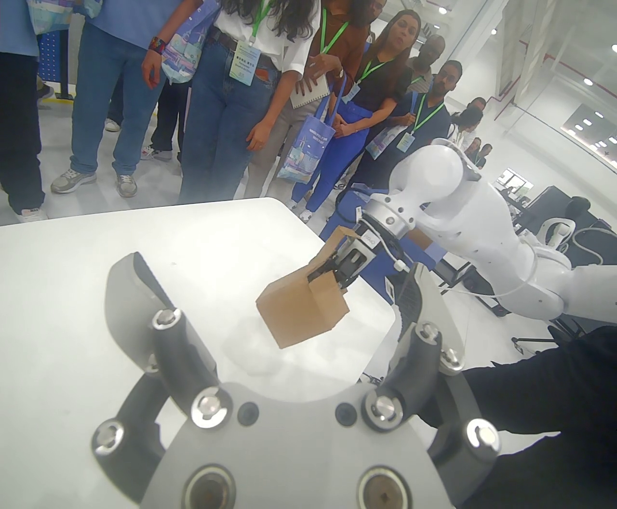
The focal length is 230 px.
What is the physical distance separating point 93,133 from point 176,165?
791 mm

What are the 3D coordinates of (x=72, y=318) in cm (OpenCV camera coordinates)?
(-33.8, 9.6, 32.1)

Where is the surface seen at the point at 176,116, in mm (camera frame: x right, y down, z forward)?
(-950, -1055, 1721)

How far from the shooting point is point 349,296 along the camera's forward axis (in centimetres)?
65.0

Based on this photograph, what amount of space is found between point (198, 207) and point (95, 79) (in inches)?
40.27

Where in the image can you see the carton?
[299,313]

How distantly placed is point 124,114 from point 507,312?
422.3cm

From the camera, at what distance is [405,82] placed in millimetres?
1475

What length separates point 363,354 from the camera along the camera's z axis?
20.59 inches

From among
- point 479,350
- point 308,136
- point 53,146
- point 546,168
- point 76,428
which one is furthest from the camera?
point 546,168

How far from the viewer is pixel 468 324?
2.305 meters

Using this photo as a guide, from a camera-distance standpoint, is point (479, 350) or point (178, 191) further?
point (479, 350)

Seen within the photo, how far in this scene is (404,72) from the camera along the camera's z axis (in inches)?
56.38

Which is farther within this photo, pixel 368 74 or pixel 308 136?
pixel 368 74

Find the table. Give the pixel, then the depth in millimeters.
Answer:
(73, 289), 348 millimeters

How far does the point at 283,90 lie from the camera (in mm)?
1003

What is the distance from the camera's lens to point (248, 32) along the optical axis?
2.633 ft

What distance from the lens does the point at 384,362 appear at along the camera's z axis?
142.9cm

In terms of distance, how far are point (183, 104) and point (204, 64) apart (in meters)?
0.923
